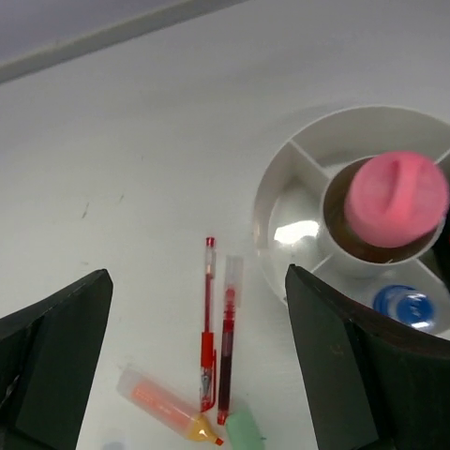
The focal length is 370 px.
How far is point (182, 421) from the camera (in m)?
0.306
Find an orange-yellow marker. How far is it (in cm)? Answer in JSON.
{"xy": [183, 417], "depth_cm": 30.7}
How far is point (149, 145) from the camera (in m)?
0.376
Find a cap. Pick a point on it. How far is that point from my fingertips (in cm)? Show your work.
Where the fingertips would meet: at (197, 275), depth ≈ 14.9 cm
Cap: at (399, 192), depth ≈ 15.7 cm
Forward = object depth - fingertip depth = 15.7 - 14.9 = 0.8 cm
Right of the fingertips ≈ 8.6 cm
Down from the fingertips ≈ -3.4 cm
Distance = √(forward² + right² + down²) = √(0.8² + 8.6² + (-3.4)²) = 9.3 cm
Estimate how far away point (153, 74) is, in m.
0.391
